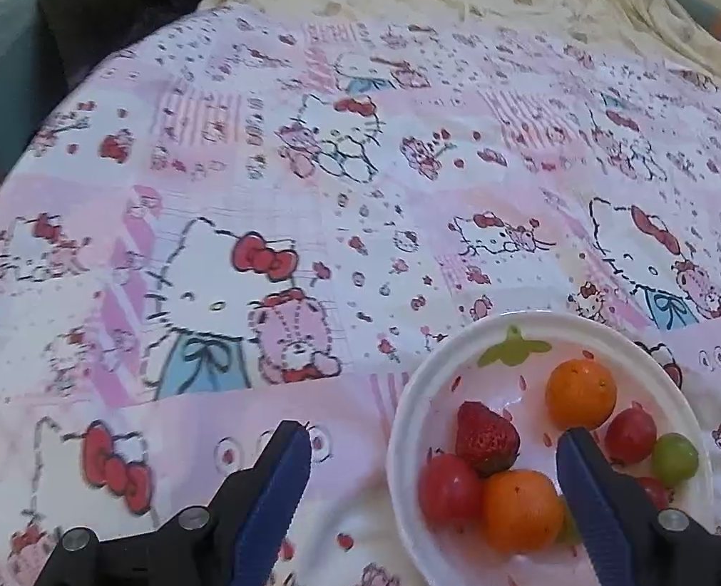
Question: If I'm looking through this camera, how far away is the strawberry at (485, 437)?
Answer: approximately 20.1cm

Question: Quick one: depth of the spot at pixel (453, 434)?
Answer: approximately 21.9cm

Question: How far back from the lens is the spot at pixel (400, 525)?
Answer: approximately 17.2cm

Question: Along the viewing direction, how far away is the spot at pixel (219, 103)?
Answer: approximately 37.6cm

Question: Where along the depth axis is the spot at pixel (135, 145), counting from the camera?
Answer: approximately 30.1cm

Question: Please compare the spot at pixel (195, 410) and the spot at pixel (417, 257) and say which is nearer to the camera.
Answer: the spot at pixel (195, 410)

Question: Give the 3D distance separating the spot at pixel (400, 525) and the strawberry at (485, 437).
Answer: approximately 6.2cm

